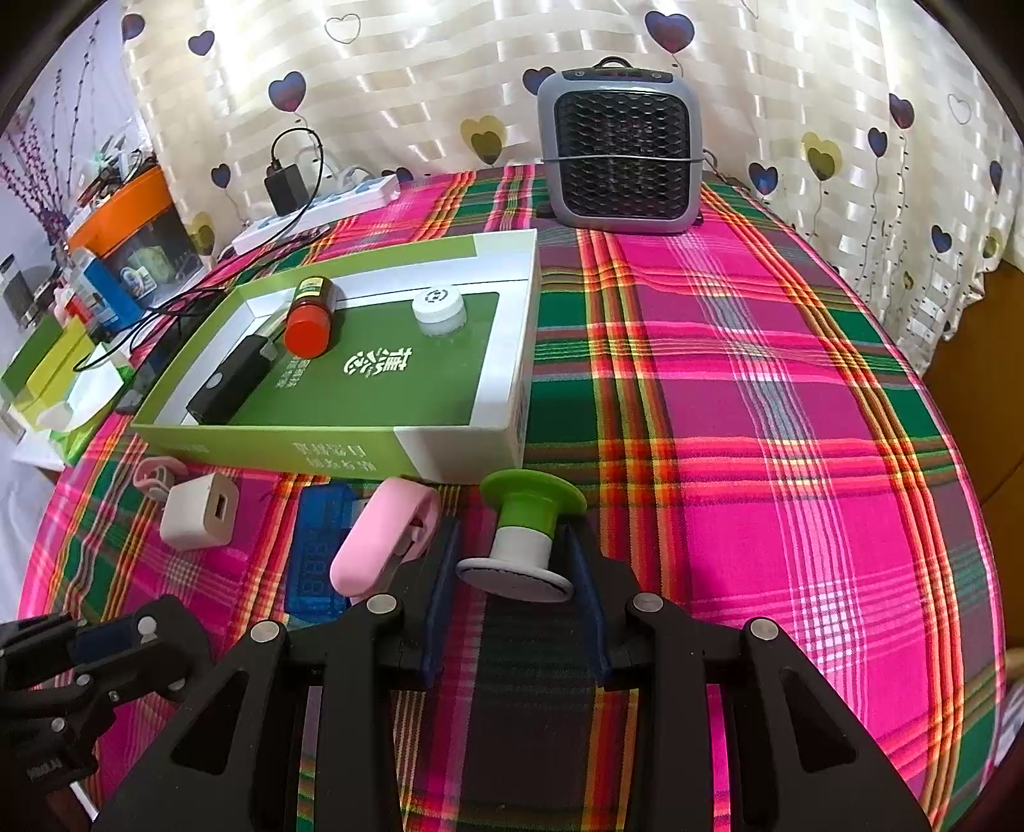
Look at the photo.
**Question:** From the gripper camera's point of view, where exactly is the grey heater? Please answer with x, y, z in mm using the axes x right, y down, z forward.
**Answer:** 74, -184, 216

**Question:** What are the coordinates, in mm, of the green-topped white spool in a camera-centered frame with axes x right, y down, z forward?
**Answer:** 5, 29, 107

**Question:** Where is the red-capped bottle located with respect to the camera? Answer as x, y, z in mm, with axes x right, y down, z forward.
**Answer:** -112, -64, 198

